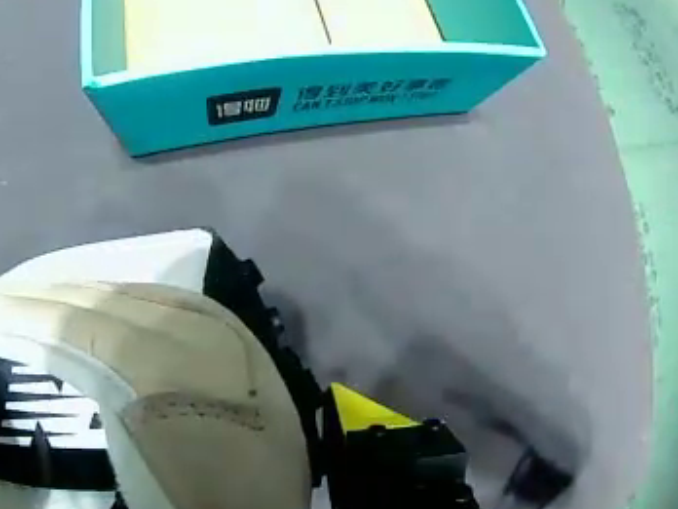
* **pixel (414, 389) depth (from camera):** 15 in
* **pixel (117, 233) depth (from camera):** 13 in
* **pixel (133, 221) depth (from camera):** 13 in
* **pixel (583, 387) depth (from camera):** 18 in
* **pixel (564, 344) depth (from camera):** 17 in
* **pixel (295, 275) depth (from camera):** 15 in
